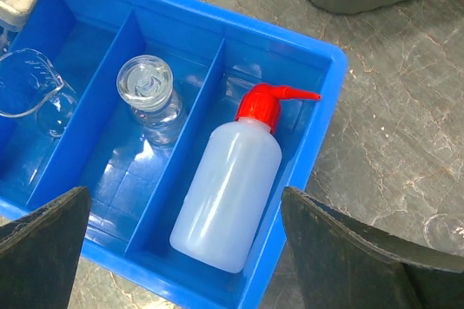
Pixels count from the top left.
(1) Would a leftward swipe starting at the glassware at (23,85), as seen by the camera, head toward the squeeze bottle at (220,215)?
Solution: No
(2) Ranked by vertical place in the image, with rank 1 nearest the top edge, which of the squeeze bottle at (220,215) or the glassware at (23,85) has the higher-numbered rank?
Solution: The squeeze bottle
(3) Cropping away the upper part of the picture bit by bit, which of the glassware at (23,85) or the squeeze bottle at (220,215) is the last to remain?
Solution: The squeeze bottle
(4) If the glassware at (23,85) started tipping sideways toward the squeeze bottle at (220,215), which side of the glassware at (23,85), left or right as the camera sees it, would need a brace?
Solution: Right
